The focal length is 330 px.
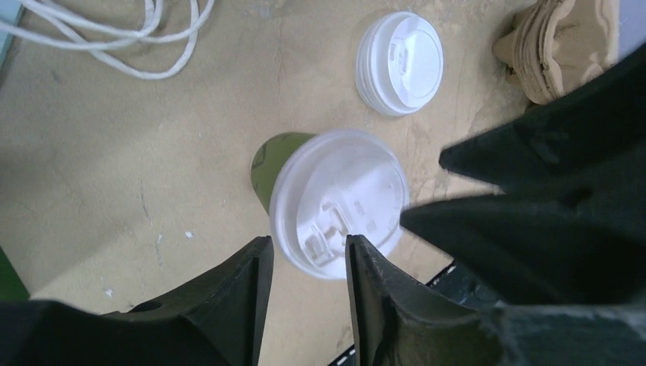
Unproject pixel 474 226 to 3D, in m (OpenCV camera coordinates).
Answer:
(0.057, 0.015, 0.125)

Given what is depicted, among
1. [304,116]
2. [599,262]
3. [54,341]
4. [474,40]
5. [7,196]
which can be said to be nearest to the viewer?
[54,341]

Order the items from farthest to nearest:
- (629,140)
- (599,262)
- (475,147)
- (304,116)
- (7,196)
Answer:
(304,116) → (7,196) → (475,147) → (629,140) → (599,262)

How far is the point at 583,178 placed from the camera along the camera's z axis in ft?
0.302

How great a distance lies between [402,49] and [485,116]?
0.168 m

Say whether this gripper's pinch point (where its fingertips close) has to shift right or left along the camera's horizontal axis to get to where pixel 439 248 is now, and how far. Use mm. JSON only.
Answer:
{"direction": "right", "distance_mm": 58}

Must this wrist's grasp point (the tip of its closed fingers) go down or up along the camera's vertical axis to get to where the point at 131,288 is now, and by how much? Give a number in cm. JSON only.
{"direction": "down", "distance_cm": 5.6}

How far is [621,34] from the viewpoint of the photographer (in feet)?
1.566

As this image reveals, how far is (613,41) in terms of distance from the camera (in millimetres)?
351

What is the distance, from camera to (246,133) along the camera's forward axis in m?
0.265

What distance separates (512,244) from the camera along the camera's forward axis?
0.119 metres

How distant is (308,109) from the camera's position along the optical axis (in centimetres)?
28.4

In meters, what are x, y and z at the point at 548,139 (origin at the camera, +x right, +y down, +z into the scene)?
(0.095, -0.020, 0.140)

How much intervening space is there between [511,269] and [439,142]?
0.259m

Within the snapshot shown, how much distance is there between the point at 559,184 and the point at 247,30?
228 millimetres

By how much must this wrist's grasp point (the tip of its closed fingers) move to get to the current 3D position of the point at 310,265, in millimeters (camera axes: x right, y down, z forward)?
(-2, 18, 29)

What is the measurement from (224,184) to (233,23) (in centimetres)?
12.2

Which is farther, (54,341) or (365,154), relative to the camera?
(365,154)

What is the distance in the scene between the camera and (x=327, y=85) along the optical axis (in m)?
0.286

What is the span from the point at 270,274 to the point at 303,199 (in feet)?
0.161

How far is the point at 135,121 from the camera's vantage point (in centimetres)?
22.8

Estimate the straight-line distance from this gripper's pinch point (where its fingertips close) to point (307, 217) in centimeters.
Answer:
2.3

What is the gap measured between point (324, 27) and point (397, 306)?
255mm

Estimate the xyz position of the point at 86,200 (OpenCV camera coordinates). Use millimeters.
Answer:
(-169, 10, 226)

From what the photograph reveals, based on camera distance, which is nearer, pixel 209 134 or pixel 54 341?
pixel 54 341

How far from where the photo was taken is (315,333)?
1.176 ft

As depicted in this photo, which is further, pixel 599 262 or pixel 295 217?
pixel 295 217
